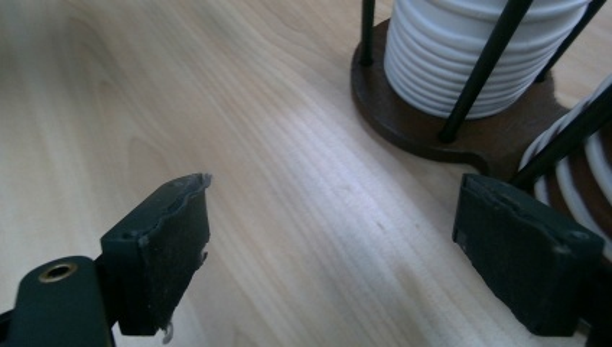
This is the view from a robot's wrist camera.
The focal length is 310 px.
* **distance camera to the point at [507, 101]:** 149 millimetres
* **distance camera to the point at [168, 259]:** 73 millimetres
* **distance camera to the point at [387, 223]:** 149 millimetres
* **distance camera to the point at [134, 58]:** 218 millimetres
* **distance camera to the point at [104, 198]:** 169 millimetres
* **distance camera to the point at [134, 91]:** 203 millimetres
